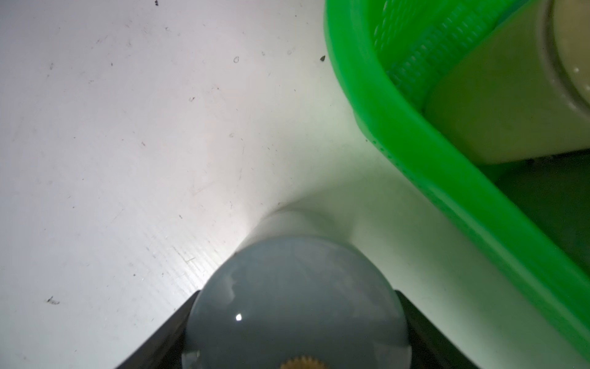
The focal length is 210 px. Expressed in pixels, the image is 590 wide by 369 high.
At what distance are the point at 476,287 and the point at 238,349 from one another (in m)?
0.194

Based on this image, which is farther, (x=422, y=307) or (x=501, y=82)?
(x=422, y=307)

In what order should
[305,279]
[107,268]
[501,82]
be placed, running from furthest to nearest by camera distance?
[107,268], [501,82], [305,279]

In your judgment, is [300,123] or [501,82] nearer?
[501,82]

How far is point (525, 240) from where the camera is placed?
72mm

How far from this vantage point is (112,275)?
0.527 feet

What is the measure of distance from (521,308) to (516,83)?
0.170 metres

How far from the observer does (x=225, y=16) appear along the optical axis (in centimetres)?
17.4

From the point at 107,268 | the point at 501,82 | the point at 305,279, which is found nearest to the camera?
the point at 305,279

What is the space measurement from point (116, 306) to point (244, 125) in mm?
164

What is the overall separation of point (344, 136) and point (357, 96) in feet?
0.308

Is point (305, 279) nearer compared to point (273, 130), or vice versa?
point (305, 279)

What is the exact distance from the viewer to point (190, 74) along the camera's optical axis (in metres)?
0.170

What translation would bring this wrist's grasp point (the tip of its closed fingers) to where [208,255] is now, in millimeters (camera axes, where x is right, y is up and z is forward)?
(-68, -2, 67)

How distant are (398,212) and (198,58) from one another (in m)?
0.201

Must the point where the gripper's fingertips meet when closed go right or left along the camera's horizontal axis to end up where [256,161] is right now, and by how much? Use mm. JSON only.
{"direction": "left", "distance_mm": 32}

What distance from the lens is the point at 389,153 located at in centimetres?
7.8

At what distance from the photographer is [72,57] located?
17.1 cm

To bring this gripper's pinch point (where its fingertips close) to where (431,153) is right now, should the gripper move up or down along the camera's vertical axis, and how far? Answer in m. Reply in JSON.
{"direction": "up", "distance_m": 0.060}

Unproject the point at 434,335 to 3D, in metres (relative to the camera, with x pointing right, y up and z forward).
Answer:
(0.045, -0.046, 0.066)

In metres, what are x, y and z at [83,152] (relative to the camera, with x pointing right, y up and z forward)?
(-0.170, 0.023, 0.166)

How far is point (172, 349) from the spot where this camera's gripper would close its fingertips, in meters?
0.049

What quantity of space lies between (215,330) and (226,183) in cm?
11.4

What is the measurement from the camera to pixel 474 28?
0.174 metres

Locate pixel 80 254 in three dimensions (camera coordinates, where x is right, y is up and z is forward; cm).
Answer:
(-16.8, -5.2, 16.1)

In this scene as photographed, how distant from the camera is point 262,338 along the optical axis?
0.062 m

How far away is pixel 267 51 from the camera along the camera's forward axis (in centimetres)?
17.2
